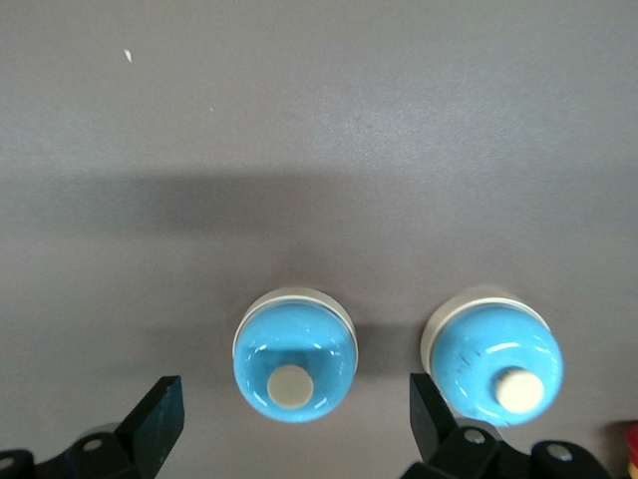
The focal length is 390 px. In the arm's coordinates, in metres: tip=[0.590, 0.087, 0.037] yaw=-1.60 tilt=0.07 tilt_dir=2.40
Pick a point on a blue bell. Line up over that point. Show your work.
Blue bell: pixel (294, 357)
Where the gripper would land: (296, 379)
Gap right in the picture ≈ -0.001 m
Gap up in the picture ≈ 0.007 m
Picture right, in the arm's axes = (cos(yaw), sin(yaw)) = (cos(-1.60), sin(-1.60)) = (-0.029, -1.000)
Picture up, in the arm's axes = (-sin(yaw), cos(yaw)) = (1.000, -0.029)
Move = gap right * picture right + gap up * picture up = -0.001 * (-0.029, -1.000) + 0.007 * (1.000, -0.029) = (0.007, 0.001) m
Target = tip + move = (0.590, 0.087) + (0.007, 0.001) = (0.597, 0.088) m
Distance to move = sqrt(0.007^2 + 0.001^2) = 0.007 m
Lined up before moving (within 0.02 m)? 0.007 < 0.02, so yes
